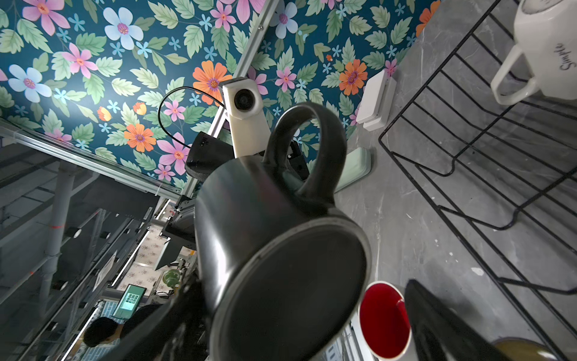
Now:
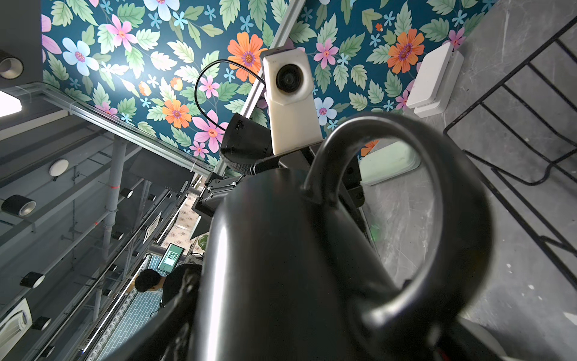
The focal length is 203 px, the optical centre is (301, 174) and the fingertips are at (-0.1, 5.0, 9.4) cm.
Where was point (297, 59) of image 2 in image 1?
[249, 85]
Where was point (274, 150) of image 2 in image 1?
[236, 156]
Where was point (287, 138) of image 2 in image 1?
[246, 146]
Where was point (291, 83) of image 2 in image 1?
[246, 103]
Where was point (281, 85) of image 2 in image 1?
[238, 105]
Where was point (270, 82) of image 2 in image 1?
[229, 102]
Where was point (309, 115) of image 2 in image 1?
[261, 126]
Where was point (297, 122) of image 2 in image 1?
[253, 132]
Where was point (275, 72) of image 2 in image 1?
[233, 95]
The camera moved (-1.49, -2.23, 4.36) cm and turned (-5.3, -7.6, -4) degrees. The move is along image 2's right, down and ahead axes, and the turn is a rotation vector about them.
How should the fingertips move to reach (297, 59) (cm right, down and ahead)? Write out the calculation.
Same point in image 1: (249, 85)
Lens distortion: small
With the camera's turn undone = (249, 85) rotated by (5.3, 7.6, 4) degrees = (282, 61)
Parallax in x = 282 - 297 = -15 px
Pixels from centre = 282 - 301 = -19 px
Depth = (focal length × move right - pixels from centre × move ahead) / parallax = (203 × (-1.49) - (-19) × 4.36) / (-15) = (-302.47 - (-82.84)) / (-15) = -219.63 / (-15) = 14.6 cm
Right of the camera ≈ -0.3 cm
Down from the camera ≈ -7.8 cm
Offset = (right, down, depth) - fingertips = (-0.3, -7.8, 14.6) - (-0.1, 5.0, 9.4) = (-0.2, -12.8, 5.2) cm
Between the fingers? no
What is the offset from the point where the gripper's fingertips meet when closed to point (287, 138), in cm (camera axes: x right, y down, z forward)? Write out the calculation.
Same point in image 1: (246, 146)
Lens distortion: small, but non-square pixels can throw off triangulation
Estimated depth ≈ 18.4 cm
Right of the camera ≈ -1.3 cm
Down from the camera ≈ -3.0 cm
Offset = (right, down, depth) - fingertips = (-1.3, -3.0, 18.4) - (-0.1, 5.0, 9.4) = (-1.2, -8.0, 9.0) cm
Between the fingers? no
